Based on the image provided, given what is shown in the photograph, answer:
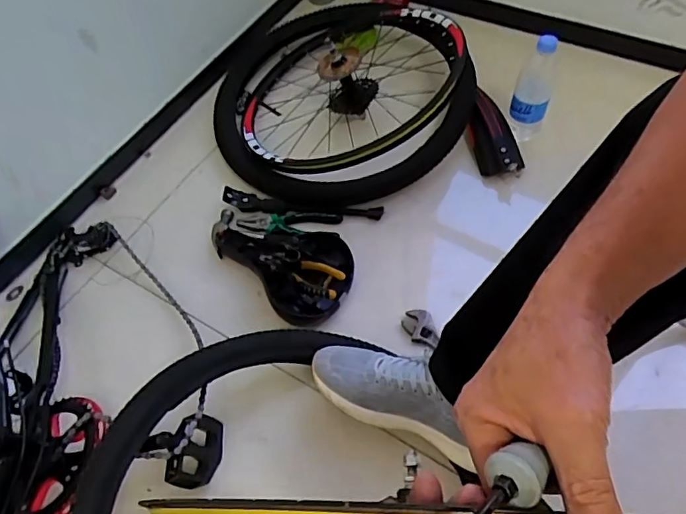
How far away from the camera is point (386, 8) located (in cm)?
109.7

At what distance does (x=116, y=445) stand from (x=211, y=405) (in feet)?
0.51

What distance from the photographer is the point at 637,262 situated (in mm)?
288

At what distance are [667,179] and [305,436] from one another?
1.985 feet

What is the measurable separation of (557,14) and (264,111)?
61.7 cm

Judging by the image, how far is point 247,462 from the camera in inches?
28.53

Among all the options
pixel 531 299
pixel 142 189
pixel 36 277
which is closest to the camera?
pixel 531 299

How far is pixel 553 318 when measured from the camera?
28.0 centimetres

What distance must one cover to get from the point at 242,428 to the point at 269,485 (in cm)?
8.7

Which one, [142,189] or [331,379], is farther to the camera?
[142,189]

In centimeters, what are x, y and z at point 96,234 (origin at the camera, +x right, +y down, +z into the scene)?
(-42.5, -3.9, 88.7)

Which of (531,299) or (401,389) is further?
(401,389)

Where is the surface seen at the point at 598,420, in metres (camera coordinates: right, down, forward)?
(0.126, 0.080, 0.253)

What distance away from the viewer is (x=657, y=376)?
73.6 centimetres

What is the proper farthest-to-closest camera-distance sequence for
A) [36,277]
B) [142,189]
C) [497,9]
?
[497,9] → [142,189] → [36,277]

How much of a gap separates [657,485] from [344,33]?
996 mm

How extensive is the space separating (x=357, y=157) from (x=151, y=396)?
48.3cm

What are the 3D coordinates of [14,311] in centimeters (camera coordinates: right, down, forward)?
(-55.1, 9.2, 86.4)

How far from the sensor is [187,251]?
0.90 m

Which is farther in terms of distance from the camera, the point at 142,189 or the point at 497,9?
the point at 497,9

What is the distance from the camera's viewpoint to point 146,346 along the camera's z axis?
0.83 m

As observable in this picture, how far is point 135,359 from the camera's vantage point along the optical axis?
81.8 cm

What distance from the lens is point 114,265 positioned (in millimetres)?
898
